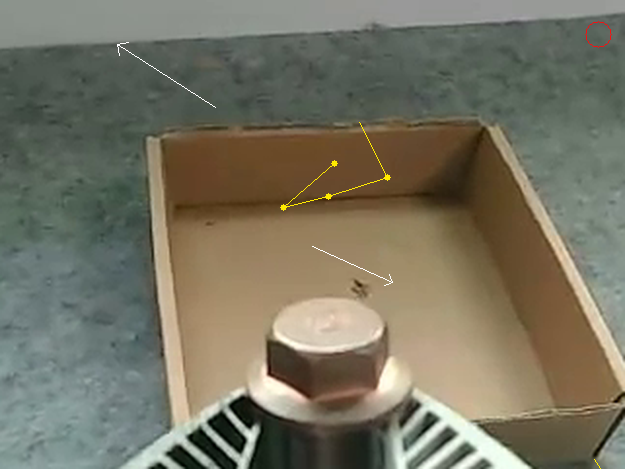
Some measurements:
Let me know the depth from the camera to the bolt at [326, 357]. 10 cm
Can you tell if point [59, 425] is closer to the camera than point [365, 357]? No
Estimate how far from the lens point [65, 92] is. 46 cm
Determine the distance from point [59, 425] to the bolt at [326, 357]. 23 cm
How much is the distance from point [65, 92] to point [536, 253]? 26 cm
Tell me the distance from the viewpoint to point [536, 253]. 35 cm
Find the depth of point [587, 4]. 58 cm
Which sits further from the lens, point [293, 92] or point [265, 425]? Point [293, 92]
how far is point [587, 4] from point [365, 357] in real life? 53 cm
